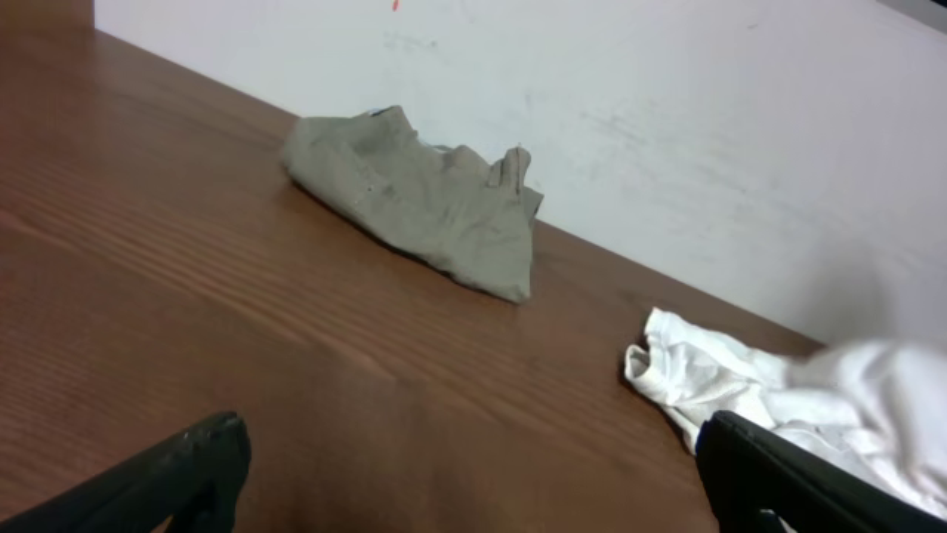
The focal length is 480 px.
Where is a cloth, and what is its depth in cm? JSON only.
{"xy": [446, 205], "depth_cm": 46.3}
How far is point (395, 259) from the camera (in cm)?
43.9
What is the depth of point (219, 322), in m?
0.310
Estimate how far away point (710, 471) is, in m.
0.093
